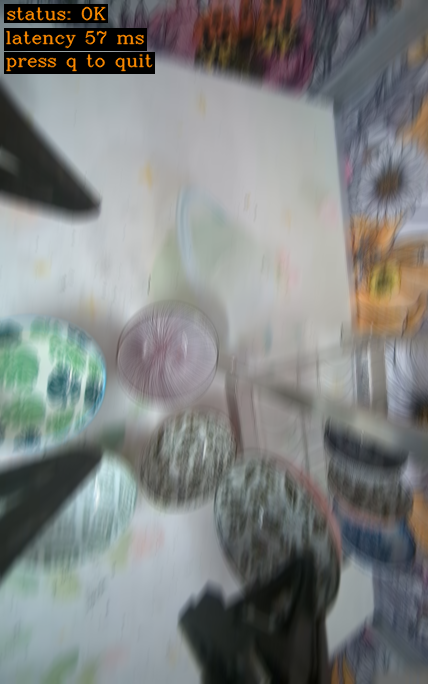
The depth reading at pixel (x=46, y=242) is 11 inches.
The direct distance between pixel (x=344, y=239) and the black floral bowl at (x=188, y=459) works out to 18 inches.
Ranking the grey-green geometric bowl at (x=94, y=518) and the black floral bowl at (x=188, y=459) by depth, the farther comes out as the black floral bowl.
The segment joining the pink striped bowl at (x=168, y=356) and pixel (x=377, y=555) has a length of 19 inches.
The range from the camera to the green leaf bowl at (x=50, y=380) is 11 inches.
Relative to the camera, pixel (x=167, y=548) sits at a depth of 14 inches.
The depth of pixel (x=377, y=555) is 16 inches.
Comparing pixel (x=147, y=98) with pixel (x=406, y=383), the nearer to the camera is pixel (x=147, y=98).
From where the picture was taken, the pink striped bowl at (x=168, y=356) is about 13 inches away.
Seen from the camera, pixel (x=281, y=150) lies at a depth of 16 inches.
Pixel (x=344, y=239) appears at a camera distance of 18 inches.
